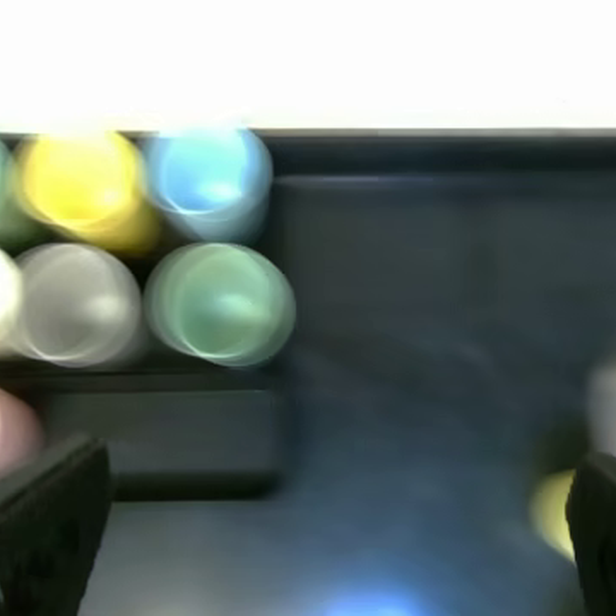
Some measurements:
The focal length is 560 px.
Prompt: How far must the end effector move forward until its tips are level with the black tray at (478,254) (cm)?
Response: 37.1 centimeters

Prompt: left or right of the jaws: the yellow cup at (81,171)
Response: left

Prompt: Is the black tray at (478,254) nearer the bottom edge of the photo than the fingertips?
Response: no

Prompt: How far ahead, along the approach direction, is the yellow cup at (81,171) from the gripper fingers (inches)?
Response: 11.4 inches

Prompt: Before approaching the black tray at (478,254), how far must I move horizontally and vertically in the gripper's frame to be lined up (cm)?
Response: 11.5 centimeters right; 9.1 centimeters down

